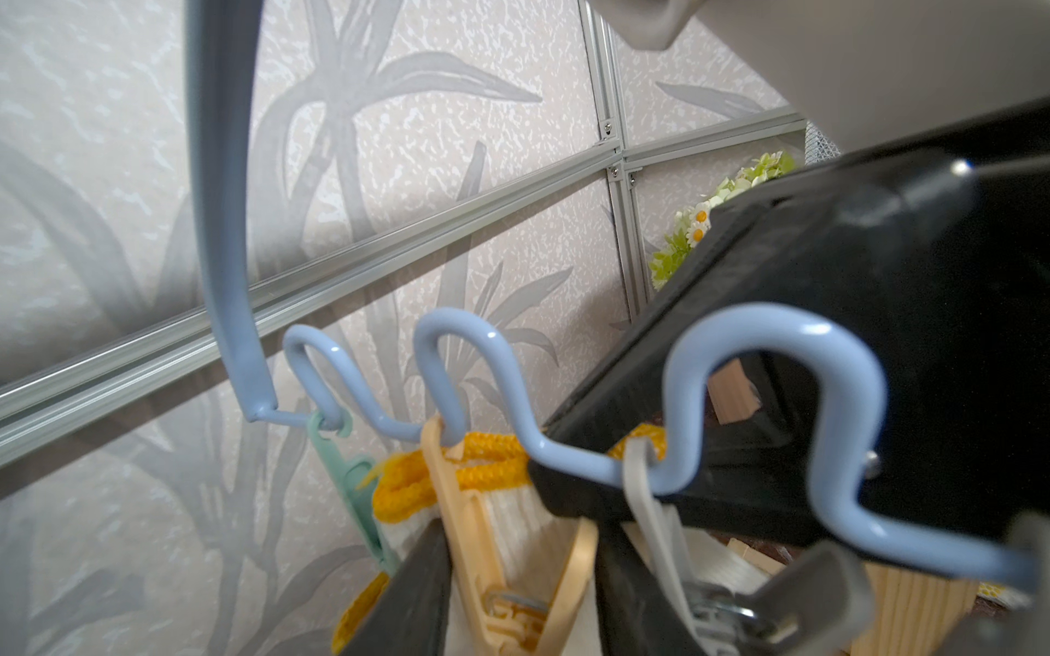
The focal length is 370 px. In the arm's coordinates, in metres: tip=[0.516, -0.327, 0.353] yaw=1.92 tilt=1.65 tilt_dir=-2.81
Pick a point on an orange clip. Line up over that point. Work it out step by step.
Orange clip: at (515, 625)
Going straight down, the gripper lands at: (523, 534)
Offset right in the image ≈ -0.005 m
Offset up in the image ≈ -0.015 m
Image right, in the arm's axes = (cos(yaw), sin(yaw)) = (cos(1.92), sin(1.92)) = (-0.342, 0.940)
Image up, in the arm's axes = (-sin(yaw), cos(yaw)) = (-0.940, -0.342)
Move = offset right * image right + offset up * image up = -0.005 * (-0.342, 0.940) + (-0.015) * (-0.940, -0.342) = (0.016, 0.000) m
Goal = tip + move = (0.516, -0.327) + (0.016, 0.000) = (0.532, -0.327) m
Length of the move = sqrt(0.016^2 + 0.000^2) = 0.016 m
Lined up before moving (within 0.02 m)? 0.016 < 0.02, so yes
